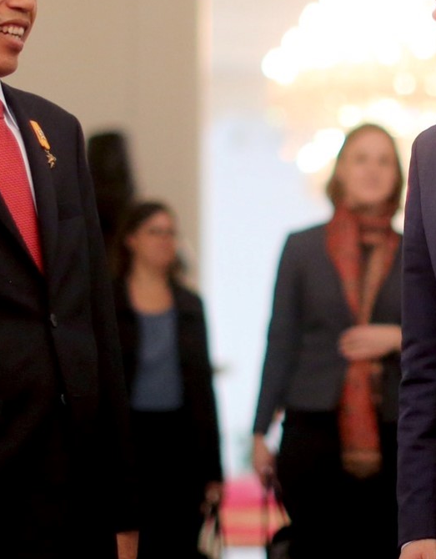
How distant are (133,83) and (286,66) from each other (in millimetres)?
3545

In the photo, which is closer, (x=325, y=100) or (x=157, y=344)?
(x=157, y=344)

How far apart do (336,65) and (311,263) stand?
6.10 metres

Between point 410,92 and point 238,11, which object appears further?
point 238,11

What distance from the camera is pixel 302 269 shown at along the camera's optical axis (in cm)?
456

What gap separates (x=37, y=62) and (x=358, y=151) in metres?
3.72

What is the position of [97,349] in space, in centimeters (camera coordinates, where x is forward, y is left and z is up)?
(251, 19, -11)

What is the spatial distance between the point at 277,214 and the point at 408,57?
9.33 meters

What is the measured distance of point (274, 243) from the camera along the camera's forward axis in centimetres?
1947

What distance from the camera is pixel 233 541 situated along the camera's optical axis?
10988 mm

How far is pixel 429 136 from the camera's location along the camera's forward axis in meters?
2.48

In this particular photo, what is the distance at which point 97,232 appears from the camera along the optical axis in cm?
257

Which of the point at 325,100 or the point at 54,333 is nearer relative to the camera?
the point at 54,333

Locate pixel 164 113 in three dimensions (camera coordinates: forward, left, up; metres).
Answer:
(7.92, 0.27, 0.85)

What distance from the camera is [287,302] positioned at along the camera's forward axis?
459 cm

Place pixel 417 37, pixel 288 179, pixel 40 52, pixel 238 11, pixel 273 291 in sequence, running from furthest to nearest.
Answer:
pixel 288 179 → pixel 238 11 → pixel 417 37 → pixel 40 52 → pixel 273 291

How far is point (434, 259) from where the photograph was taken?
7.77ft

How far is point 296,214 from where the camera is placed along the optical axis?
19413 mm

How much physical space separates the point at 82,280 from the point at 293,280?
7.19ft

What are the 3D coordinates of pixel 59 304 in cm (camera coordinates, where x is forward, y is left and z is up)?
(236, 24, -4)

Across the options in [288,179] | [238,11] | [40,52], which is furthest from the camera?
[288,179]

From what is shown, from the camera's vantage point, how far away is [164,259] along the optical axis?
5232mm

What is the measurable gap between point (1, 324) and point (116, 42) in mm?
5809
